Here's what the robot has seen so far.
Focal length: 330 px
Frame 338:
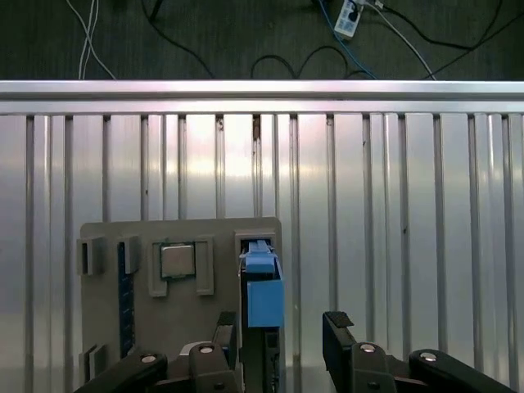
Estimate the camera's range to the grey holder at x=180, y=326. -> 332 millimeters
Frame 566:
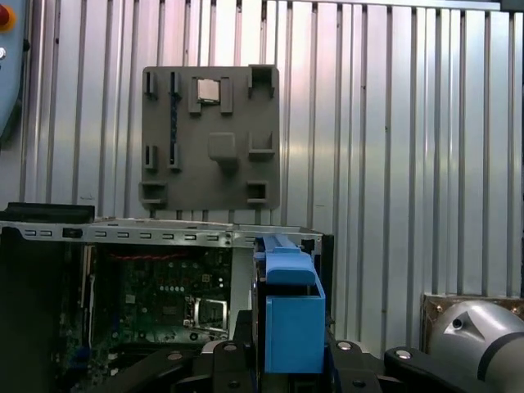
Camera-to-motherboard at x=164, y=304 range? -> 470 millimeters
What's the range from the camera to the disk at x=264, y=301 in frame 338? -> 186 millimeters
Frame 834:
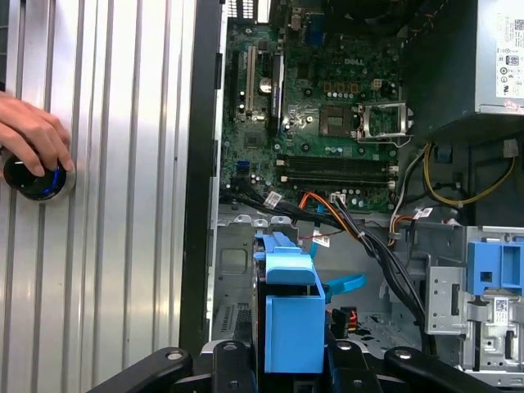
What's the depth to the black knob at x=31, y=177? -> 390 millimeters
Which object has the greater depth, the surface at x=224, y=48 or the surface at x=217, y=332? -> The surface at x=217, y=332
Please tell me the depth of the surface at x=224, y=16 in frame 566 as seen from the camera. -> 508 millimeters
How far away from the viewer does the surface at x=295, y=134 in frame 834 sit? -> 434 millimeters
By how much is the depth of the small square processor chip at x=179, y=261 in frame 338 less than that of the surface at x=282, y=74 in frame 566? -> 181 millimeters
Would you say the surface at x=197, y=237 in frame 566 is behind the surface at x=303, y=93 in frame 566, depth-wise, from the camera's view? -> No
